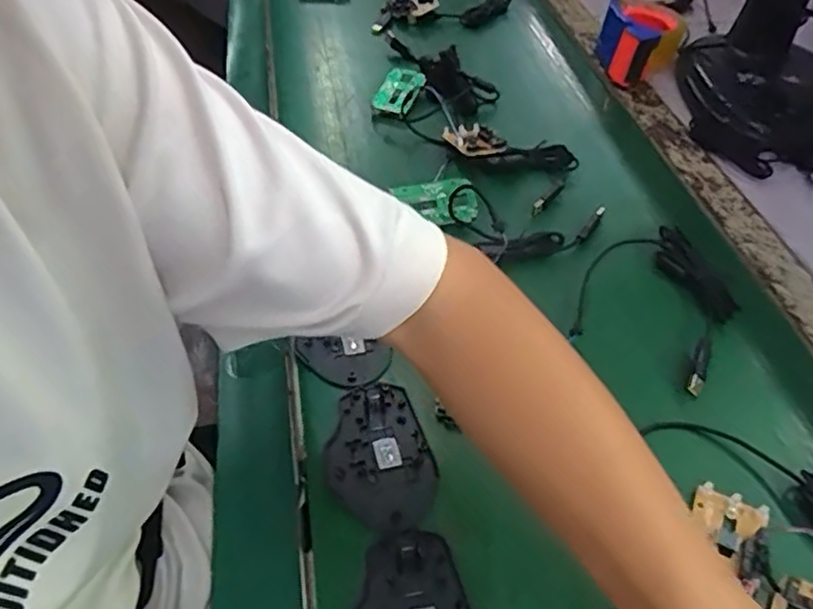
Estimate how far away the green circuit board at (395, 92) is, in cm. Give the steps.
Edge pixels: (412, 69), (385, 113)
Actual span: about 6.0 cm
Apparent span = sqrt((412 - 385)^2 + (113 - 69)^2) = 52 px
Focal length: about 650 px
Depth = focal length * actual span / apparent span = 650 * 6.0 / 52 = 75.0 cm
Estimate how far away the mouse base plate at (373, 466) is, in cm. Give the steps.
Edge pixels: (379, 381), (379, 533)
Actual span: about 10.2 cm
Apparent span = 533 - 381 = 152 px
Depth = focal length * actual span / apparent span = 650 * 10.2 / 152 = 43.6 cm
